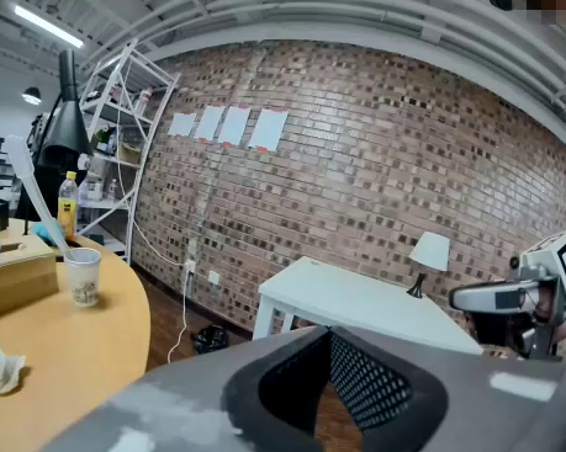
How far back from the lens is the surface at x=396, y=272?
It's roughly 969 mm from the lens.
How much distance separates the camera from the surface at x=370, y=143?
That's 1032 mm.
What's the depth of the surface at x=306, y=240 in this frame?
That's 1162 mm.
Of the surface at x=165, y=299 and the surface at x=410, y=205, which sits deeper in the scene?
The surface at x=165, y=299, by depth.
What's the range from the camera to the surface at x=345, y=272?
I'd estimate 998 mm.
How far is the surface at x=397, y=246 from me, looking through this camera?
Roughly 971 mm.
